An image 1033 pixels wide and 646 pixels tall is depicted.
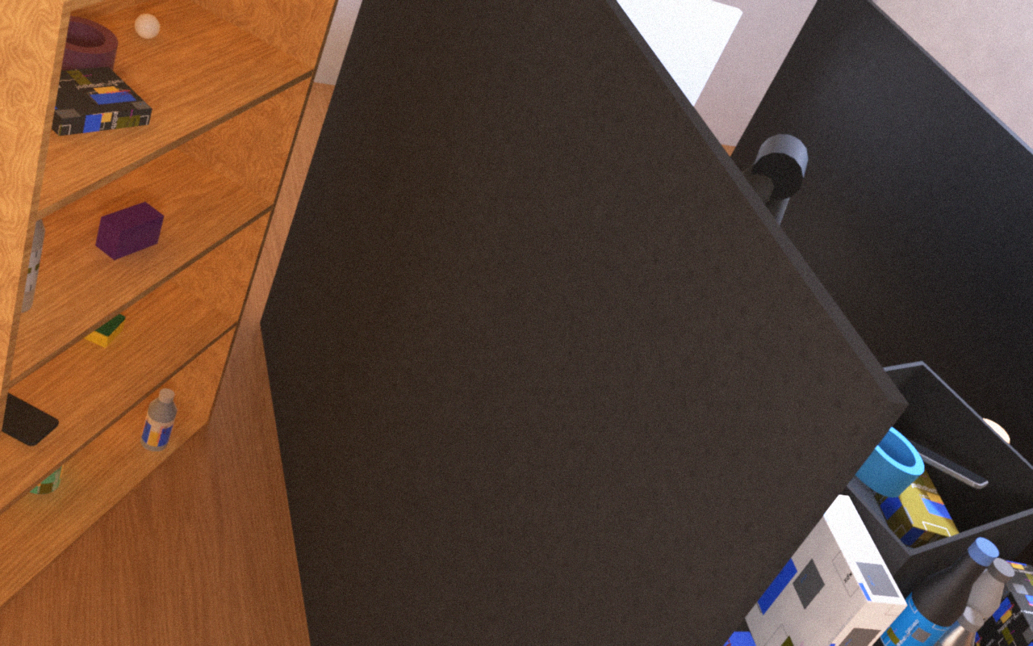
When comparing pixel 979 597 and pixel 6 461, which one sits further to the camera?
pixel 6 461

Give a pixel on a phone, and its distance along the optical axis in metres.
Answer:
[949,467], 1.653 metres

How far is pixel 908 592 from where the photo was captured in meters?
1.529

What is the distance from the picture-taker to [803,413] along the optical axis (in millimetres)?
1009

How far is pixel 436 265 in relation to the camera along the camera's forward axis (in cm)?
184.4

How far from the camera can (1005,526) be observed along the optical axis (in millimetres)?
1561

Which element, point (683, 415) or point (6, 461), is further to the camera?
point (6, 461)

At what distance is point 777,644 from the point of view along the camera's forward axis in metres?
1.399

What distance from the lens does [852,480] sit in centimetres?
179.8

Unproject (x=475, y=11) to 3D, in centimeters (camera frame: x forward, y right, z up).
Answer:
(181.7, -6.4, 49.2)

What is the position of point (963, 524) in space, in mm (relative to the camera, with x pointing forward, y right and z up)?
(1785, 693, -313)

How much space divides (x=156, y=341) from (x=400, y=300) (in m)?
0.570

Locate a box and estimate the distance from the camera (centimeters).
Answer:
(829,589), 133.0 centimeters

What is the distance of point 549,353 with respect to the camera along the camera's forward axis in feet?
4.770

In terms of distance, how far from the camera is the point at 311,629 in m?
2.215

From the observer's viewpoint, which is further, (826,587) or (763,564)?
(826,587)

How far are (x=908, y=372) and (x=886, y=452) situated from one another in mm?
219

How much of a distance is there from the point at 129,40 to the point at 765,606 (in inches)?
52.13

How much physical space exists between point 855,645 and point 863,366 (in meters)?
0.515
